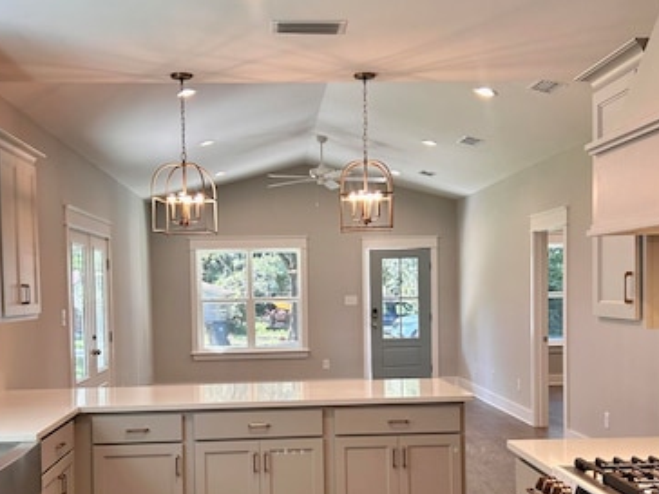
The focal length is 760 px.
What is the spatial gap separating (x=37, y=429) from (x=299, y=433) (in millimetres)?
1293

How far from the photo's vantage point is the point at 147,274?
9.58 metres

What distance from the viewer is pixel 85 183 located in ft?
21.1

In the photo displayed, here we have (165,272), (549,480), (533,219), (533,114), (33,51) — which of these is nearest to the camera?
(549,480)

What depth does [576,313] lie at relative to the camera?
6.58 meters

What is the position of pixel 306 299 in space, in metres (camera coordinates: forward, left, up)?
(10.11, 0.30, -0.71)

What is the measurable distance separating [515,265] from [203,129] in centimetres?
362

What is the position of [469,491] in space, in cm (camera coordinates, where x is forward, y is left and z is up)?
(511, -97, -169)

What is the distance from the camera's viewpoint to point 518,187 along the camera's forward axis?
8.05 meters

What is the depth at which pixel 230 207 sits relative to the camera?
33.3 feet

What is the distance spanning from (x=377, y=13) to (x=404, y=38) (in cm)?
38

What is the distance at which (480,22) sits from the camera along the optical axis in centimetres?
341

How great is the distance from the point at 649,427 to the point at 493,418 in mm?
2951

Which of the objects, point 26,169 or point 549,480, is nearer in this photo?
point 549,480

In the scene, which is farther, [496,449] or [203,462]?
[496,449]

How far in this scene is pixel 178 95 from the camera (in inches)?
204

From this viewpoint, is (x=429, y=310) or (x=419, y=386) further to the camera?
(x=429, y=310)

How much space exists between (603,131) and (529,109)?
122 inches

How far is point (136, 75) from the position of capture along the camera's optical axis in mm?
4102

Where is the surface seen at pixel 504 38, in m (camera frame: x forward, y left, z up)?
(3.64, -0.81, 0.96)

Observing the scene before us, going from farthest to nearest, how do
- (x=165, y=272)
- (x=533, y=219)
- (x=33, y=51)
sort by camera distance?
(x=165, y=272) → (x=533, y=219) → (x=33, y=51)

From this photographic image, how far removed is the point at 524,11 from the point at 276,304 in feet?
23.8

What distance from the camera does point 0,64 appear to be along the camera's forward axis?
3852 mm
